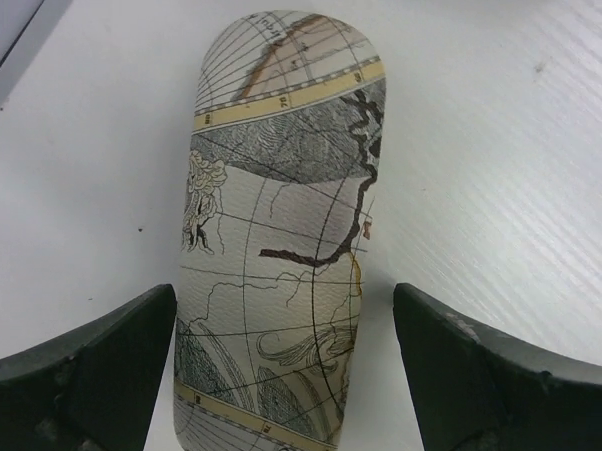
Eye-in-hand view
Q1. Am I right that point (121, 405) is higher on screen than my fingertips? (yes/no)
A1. No

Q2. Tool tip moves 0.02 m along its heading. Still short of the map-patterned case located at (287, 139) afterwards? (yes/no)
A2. No

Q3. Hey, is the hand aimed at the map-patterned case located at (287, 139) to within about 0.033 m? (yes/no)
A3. No

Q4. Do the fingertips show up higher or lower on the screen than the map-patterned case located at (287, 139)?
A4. Lower

